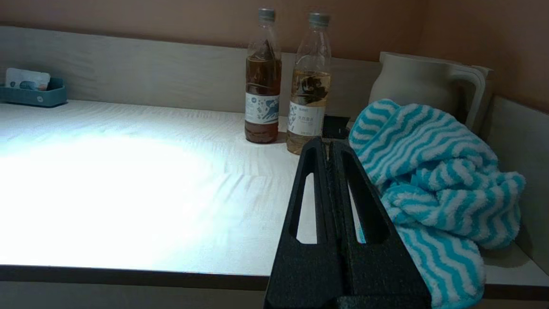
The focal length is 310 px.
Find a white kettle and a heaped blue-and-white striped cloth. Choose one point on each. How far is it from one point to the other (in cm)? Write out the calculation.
White kettle: pixel (417, 79), depth: about 45.0 cm
Heaped blue-and-white striped cloth: pixel (448, 195), depth: about 33.7 cm
Gap in the image plane: about 15.8 cm
Depth gap = 45.0 - 33.7 = 11.3 cm
Straight-line distance = sqrt(gap in the image plane^2 + depth gap^2) = sqrt(15.8^2 + 11.3^2) = 19.4 cm
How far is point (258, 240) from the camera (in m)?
0.331
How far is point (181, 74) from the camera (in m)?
0.713
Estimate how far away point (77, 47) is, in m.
0.678
